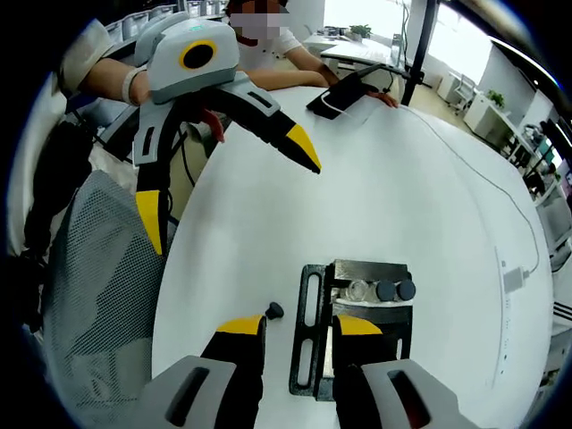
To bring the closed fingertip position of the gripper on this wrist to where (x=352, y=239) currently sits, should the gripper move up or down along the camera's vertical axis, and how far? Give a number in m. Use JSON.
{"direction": "up", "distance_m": 0.046}

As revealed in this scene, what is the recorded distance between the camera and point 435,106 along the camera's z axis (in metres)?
2.229

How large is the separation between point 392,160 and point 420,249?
170mm

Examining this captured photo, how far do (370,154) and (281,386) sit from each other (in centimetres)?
36.9

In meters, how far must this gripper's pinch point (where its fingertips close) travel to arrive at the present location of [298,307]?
0.068

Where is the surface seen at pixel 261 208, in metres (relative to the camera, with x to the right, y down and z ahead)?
(-0.044, -0.024, 0.248)

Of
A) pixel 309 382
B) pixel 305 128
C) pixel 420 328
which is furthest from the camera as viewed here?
pixel 305 128

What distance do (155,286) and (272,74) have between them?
560 millimetres

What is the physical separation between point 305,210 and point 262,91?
0.155m

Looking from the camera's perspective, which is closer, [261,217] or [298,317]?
[298,317]

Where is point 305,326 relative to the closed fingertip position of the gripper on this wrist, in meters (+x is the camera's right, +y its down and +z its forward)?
(0.007, 0.043, 0.054)

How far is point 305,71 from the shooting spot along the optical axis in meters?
0.438

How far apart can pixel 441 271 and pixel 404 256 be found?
71mm

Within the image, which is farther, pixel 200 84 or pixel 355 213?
pixel 355 213

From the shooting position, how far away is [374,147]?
0.310 meters

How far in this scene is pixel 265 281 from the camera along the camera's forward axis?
0.675 ft

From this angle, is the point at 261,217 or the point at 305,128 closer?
the point at 261,217

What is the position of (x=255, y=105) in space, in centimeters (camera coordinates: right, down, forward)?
(-3.5, -10.7, 14.1)

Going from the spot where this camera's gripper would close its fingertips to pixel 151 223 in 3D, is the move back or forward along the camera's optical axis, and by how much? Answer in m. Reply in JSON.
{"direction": "back", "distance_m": 0.020}

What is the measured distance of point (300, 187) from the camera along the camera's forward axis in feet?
0.867

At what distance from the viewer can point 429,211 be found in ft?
0.816

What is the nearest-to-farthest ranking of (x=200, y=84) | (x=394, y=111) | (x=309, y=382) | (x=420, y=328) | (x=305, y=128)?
1. (x=200, y=84)
2. (x=309, y=382)
3. (x=420, y=328)
4. (x=305, y=128)
5. (x=394, y=111)

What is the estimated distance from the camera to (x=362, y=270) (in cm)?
16.7

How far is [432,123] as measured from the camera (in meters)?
0.385

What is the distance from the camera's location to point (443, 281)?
198 millimetres

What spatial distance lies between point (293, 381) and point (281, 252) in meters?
0.150

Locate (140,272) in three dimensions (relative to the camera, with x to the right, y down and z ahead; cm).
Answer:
(-22.1, 6.5, 20.0)
